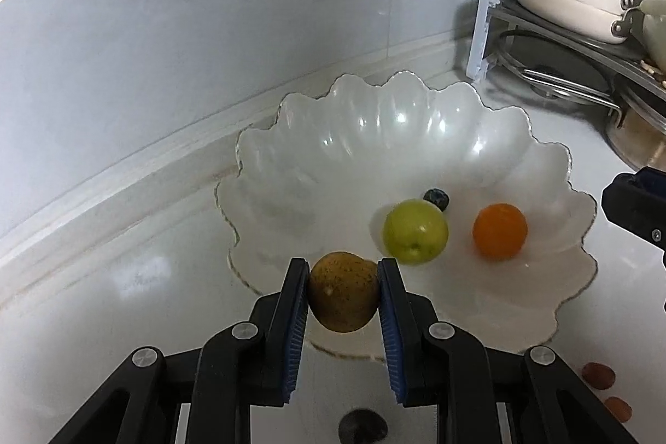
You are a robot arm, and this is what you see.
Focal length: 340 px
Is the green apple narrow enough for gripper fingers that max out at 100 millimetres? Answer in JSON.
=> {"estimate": true}
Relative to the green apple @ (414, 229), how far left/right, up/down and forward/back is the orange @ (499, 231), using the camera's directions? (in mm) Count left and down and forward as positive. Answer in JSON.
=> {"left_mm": -69, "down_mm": 5, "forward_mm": 8}
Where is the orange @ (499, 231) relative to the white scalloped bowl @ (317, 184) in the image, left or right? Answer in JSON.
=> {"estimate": "right"}
